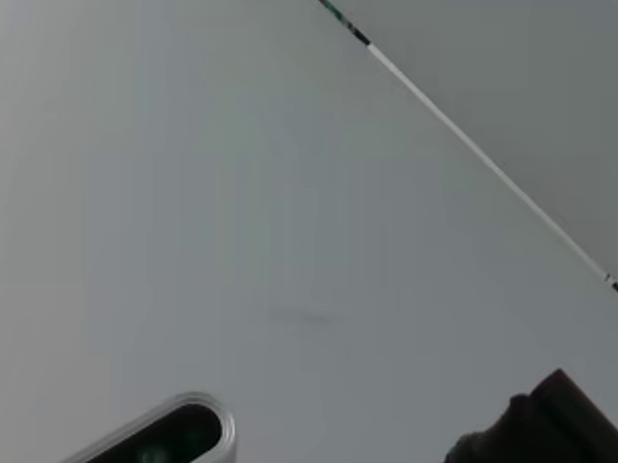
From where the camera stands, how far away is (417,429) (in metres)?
0.814

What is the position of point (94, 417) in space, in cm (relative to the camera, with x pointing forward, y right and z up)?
(80.6, -13.1, -11.4)

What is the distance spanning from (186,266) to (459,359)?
0.627ft

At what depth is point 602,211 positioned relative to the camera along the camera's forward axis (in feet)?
2.599

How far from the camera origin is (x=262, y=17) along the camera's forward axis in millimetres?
883

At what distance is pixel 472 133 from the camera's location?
0.850m

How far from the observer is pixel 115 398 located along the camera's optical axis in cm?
80.9

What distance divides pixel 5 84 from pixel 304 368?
0.278m

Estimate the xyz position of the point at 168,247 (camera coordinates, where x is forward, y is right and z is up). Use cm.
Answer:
(83.6, -9.2, -1.0)

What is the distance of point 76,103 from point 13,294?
0.135 meters

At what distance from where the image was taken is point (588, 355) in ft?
2.730

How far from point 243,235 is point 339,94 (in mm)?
122

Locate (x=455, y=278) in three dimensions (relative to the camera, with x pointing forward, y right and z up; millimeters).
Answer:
(841, 100, -32)

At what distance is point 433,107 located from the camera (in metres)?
0.871

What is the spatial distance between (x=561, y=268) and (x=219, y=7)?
305 millimetres

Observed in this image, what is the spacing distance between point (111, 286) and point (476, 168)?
25.8cm

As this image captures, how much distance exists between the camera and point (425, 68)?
0.843 metres

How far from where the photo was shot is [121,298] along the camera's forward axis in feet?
2.709
